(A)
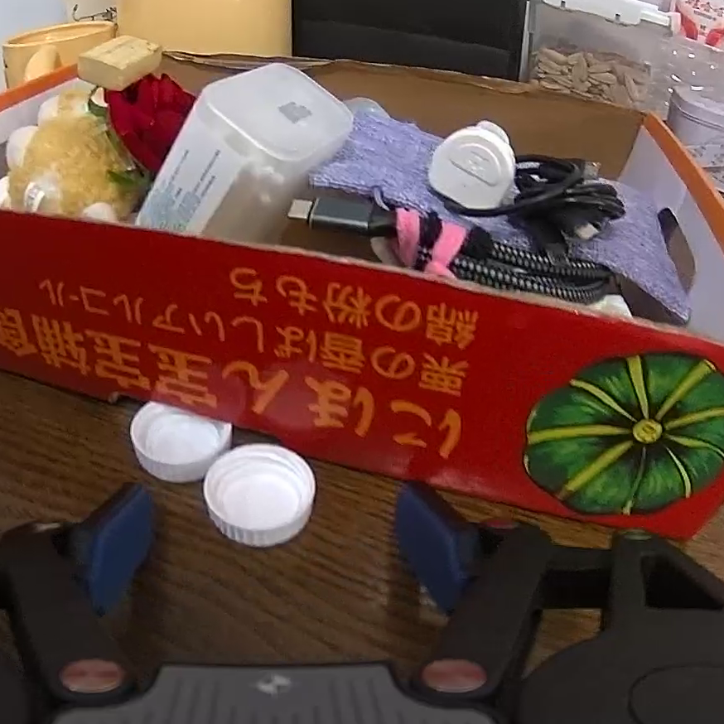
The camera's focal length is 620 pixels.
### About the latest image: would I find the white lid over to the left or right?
right

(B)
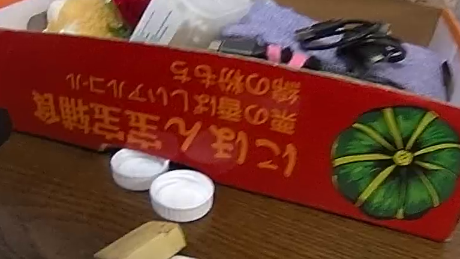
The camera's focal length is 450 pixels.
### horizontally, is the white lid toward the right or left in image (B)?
left

